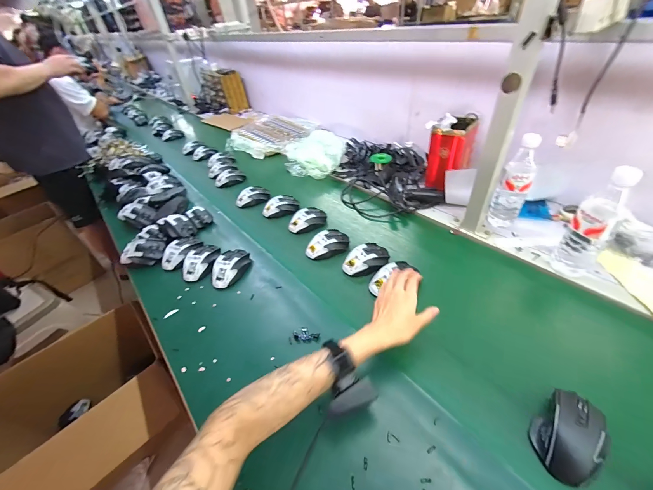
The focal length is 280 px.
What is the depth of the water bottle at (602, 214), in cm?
53.1
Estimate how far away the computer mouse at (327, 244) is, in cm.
72.0
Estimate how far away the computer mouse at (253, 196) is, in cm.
94.6
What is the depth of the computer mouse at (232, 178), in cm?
107.9
